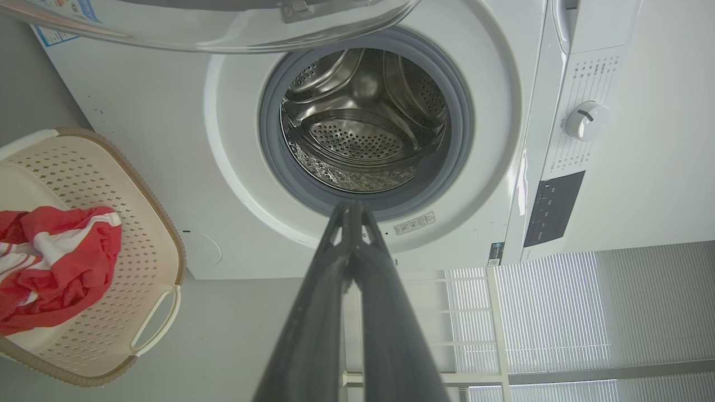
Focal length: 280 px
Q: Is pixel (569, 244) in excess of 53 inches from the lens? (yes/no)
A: No
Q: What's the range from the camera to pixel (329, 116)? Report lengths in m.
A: I'd say 0.821 meters.
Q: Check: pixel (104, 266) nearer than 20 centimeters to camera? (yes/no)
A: No
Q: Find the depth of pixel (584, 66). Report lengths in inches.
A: Around 14.3 inches.
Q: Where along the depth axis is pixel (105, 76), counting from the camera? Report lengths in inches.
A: Maybe 15.5 inches.
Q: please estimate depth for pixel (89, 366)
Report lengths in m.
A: Somewhere near 0.346 meters.
